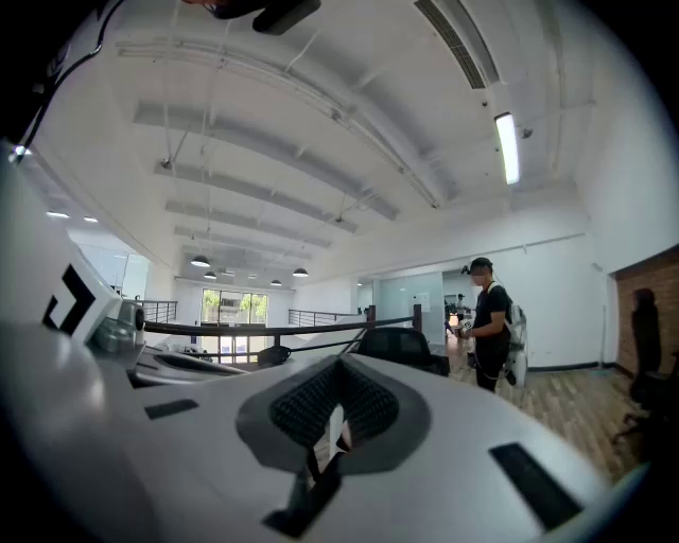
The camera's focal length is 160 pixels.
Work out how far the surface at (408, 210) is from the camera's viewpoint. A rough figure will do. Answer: Around 3.71m.
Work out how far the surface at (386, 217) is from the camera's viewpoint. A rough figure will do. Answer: Around 3.86m.
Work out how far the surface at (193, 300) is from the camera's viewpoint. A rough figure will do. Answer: Around 4.88m.
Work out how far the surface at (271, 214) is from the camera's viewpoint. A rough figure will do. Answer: Around 4.16m.
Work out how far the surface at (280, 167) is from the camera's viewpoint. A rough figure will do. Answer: Around 2.56m.
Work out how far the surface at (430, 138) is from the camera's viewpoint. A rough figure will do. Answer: Around 1.73m.
